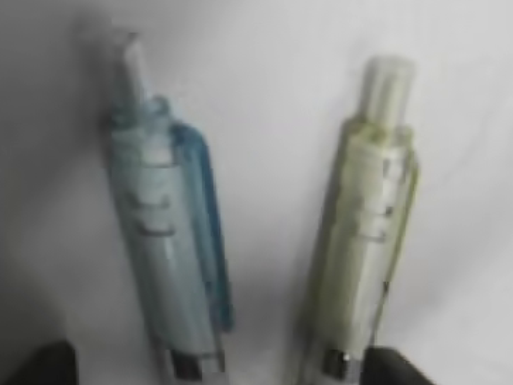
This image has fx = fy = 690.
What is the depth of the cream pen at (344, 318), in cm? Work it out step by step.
Physical size ~ 1.4 cm
Endpoints: (303, 309), (378, 326)
Size in pixels = sqrt((378 - 303)**2 + (326 - 309)**2) = 77 px
Distance = focal length * physical size / size in pixels = 690 * 1.4 / 77 = 12.5 cm
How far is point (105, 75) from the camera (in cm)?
9.8
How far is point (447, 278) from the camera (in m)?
0.140
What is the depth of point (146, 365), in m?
0.125
